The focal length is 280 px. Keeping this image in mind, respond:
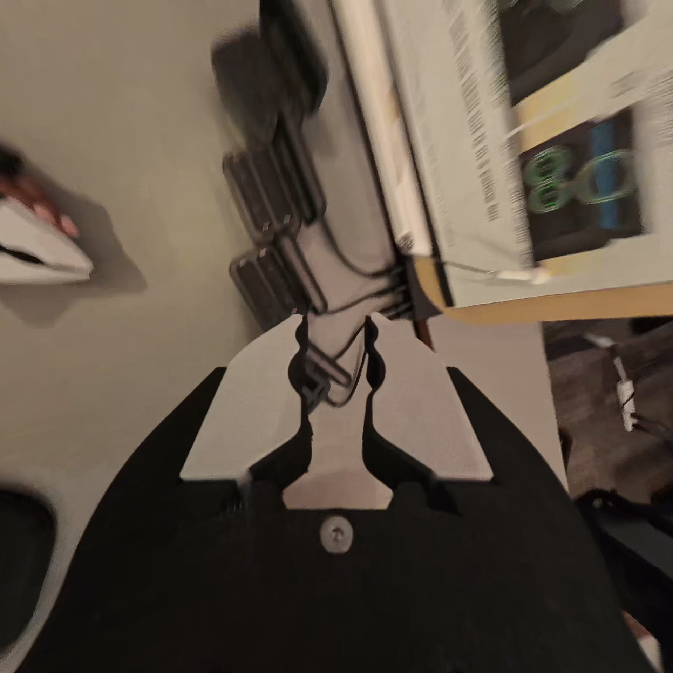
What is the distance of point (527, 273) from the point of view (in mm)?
174

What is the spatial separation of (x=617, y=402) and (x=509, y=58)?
1.81 meters

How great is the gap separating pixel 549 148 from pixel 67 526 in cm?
51.6

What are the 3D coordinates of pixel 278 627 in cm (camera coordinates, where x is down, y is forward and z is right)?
(4.1, 4.0, -0.8)

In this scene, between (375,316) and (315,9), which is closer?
(375,316)

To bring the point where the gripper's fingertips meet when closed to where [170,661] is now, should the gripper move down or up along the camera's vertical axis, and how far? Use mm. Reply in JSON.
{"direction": "down", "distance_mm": 52}

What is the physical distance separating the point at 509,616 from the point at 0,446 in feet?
1.40

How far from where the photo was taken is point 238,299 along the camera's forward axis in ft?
0.99

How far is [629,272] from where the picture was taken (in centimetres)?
14.6

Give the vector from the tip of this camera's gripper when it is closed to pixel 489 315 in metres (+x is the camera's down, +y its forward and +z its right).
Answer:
(-0.007, 0.068, 0.115)

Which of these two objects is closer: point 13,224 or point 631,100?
point 631,100

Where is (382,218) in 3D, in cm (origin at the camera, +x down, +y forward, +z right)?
(-13.3, 31.9, 5.2)

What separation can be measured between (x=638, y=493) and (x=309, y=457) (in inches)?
89.51

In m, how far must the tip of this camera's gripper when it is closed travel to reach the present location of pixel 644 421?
1.94

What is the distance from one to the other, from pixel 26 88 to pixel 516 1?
0.37 metres

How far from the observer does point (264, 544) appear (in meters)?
0.05

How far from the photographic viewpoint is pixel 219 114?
27.0 cm

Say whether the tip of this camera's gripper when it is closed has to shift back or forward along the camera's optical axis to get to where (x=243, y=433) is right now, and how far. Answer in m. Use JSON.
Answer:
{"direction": "back", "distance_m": 0.072}

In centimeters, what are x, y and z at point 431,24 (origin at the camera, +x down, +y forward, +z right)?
(-18.3, 16.6, 5.6)

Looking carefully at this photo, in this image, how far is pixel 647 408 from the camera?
55.32 inches

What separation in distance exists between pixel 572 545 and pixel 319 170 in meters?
0.33

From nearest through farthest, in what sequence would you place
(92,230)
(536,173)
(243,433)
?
(243,433) < (536,173) < (92,230)

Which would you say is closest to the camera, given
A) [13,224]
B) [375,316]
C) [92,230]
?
[375,316]

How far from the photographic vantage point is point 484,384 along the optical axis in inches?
15.02

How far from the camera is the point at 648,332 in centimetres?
132.4

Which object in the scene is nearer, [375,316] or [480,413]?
[480,413]

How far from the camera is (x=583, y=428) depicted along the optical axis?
1337 millimetres
